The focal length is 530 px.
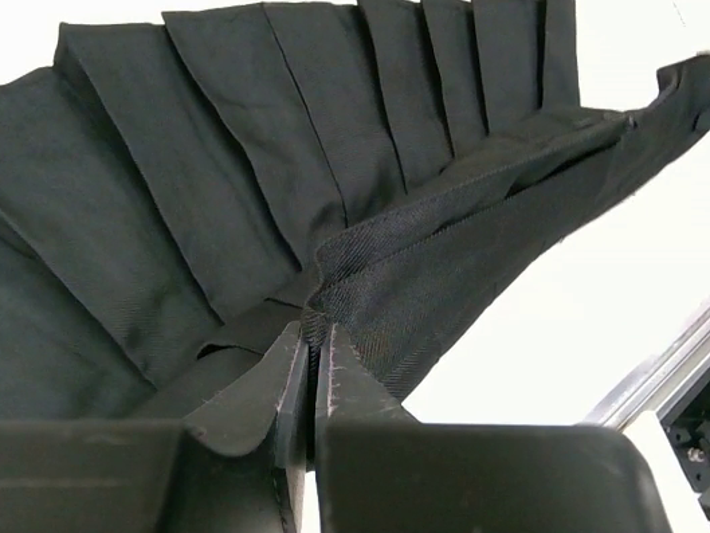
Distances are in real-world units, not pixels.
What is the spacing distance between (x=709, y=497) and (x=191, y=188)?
20.17 inches

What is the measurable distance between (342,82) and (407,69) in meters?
0.06

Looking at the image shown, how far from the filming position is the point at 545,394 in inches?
16.53

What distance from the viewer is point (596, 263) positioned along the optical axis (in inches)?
18.67

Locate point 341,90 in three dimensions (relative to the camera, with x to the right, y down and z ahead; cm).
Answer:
(-0.9, -12.1, 36.5)

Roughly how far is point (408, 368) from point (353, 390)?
91 mm

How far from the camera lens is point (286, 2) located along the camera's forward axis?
381mm

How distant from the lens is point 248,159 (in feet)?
1.05

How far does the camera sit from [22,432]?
3.3 cm

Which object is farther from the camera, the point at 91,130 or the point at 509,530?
the point at 91,130

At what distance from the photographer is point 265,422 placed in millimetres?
78

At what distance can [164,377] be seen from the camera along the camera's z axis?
0.935 feet

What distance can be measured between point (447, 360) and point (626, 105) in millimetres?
346

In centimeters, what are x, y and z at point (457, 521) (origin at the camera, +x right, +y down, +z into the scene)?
(0.6, 1.5, 3.0)

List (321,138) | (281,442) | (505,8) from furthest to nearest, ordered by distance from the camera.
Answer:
1. (505,8)
2. (321,138)
3. (281,442)

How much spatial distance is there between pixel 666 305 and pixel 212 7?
470 mm

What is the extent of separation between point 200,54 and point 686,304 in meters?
0.49

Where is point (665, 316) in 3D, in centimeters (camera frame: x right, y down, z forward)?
(29.3, 4.7, 50.3)

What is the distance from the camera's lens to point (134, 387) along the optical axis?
0.915 ft

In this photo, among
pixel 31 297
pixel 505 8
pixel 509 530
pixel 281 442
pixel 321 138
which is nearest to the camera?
pixel 509 530

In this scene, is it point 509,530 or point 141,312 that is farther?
point 141,312

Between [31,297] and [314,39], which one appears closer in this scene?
[31,297]

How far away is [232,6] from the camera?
340 mm
